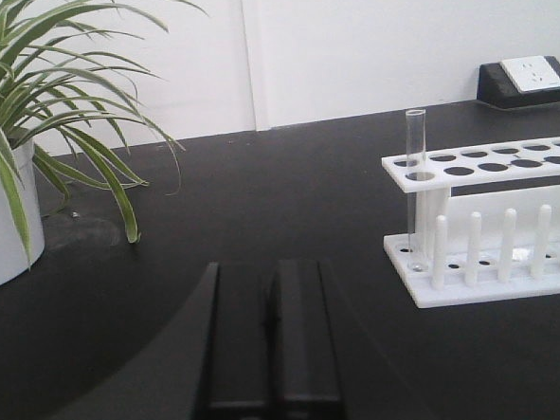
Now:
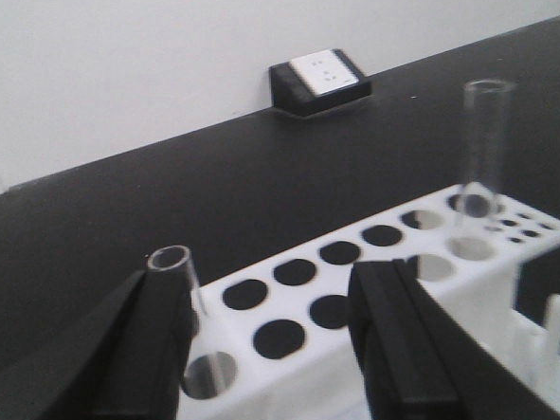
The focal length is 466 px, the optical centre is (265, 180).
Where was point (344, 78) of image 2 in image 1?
[551, 80]
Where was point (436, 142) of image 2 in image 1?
out of view
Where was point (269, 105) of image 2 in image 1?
[473, 98]
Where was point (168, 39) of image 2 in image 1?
[400, 34]
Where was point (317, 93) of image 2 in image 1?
[522, 90]
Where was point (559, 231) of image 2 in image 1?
out of view
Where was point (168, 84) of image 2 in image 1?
[392, 70]
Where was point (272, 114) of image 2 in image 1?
[475, 104]
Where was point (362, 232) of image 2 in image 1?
[524, 145]
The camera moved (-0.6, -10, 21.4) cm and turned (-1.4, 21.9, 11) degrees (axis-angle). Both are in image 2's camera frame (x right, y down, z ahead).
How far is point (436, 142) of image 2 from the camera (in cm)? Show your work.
In image 1: out of view, so can't triangulate
Depth by eye ~ 58.9 cm
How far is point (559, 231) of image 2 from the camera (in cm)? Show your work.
In image 1: out of view, so can't triangulate
Depth by eye ~ 25.0 cm
